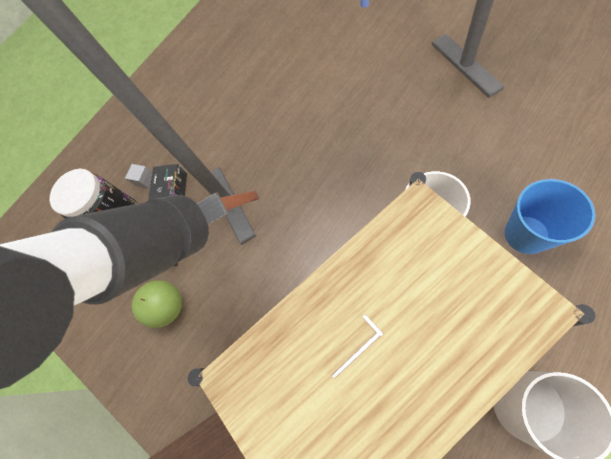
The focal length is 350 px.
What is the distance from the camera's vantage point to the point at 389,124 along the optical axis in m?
0.634

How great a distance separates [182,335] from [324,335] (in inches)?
13.71

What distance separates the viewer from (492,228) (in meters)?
0.536

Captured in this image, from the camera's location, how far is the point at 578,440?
1.276ft

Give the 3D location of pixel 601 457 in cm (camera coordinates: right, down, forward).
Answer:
(28.6, 22.0, 34.1)

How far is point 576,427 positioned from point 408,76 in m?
0.589

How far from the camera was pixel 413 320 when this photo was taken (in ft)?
0.968

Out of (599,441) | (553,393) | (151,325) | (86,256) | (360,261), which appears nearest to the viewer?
(86,256)

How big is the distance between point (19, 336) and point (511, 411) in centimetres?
45.8

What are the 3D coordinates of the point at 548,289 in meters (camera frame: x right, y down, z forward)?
(0.196, 0.048, 0.284)

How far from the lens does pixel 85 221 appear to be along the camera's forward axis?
23.2 centimetres

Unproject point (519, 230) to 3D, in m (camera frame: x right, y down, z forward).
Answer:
(0.280, 0.002, 0.461)

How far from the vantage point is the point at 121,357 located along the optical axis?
22.61 inches

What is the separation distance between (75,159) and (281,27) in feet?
1.718

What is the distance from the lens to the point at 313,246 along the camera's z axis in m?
0.580

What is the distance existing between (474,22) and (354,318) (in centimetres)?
52.3

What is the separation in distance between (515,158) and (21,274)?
2.081 ft

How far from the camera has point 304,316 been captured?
31.3 cm

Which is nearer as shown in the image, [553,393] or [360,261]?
[360,261]

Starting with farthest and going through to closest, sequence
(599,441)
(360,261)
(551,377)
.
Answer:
(551,377), (599,441), (360,261)

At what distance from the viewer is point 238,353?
12.31 inches

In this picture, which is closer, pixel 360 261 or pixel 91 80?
pixel 360 261
